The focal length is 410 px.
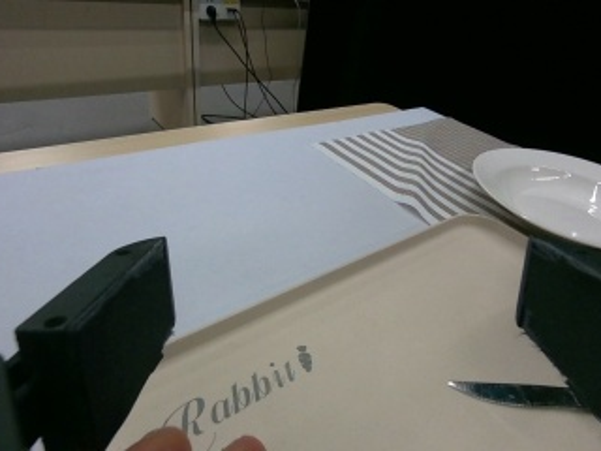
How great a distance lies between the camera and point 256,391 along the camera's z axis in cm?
24.0

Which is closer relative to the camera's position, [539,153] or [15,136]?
[539,153]

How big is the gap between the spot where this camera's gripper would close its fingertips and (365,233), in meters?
0.282

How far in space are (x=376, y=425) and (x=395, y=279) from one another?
0.426ft

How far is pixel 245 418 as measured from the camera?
226mm

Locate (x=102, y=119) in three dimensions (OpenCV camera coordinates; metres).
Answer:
(-1.043, -0.559, 2.172)

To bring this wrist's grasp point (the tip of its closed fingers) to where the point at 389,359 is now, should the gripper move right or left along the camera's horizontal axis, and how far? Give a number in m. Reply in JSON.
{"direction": "right", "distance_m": 0.046}

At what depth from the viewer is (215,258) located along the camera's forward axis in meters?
0.341

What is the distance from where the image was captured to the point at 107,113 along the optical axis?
87.95 inches

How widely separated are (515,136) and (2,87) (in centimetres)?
143.0

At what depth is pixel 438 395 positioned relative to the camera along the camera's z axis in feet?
0.811

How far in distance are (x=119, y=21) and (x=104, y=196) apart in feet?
3.558

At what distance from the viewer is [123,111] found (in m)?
2.275

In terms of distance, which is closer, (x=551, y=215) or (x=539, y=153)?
(x=551, y=215)

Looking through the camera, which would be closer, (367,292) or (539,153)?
(367,292)

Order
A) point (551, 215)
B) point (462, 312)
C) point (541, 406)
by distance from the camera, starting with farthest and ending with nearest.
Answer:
point (551, 215), point (462, 312), point (541, 406)

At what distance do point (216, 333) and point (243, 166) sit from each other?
0.254 meters

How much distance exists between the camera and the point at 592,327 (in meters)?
0.075

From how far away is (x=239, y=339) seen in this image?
27.0 centimetres

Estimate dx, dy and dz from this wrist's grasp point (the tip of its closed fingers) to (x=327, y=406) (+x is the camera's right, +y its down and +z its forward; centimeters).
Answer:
(0.2, 9.8, 12.2)

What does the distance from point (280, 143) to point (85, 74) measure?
102.2 cm

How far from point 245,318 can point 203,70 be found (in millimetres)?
1394

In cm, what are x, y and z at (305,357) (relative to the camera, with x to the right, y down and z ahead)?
(0.3, 8.5, 26.2)

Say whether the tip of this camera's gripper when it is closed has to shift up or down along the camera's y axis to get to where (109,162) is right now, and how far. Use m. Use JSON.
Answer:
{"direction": "up", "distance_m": 0.077}

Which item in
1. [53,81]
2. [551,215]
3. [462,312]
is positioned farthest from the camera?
[53,81]

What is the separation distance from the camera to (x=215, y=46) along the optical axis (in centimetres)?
146.0

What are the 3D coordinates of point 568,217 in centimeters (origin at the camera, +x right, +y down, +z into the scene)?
(29.7, -0.9, 44.0)
